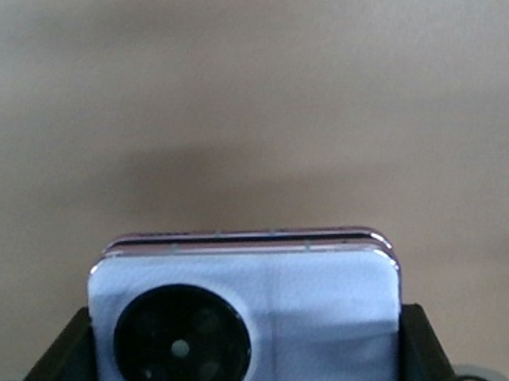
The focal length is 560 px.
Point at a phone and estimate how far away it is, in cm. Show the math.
Position in the image: (245, 339)
Edges: (96, 344), (398, 344)
Size in the image = 398 − 96 = 302 px
Real size ≈ 7.3 cm
Distance = focal length × real size ÷ size in the image = 560 × 7.3 ÷ 302 = 13.5 cm
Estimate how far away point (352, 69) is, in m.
0.268
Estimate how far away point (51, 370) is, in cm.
11.9
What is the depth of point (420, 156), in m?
0.277
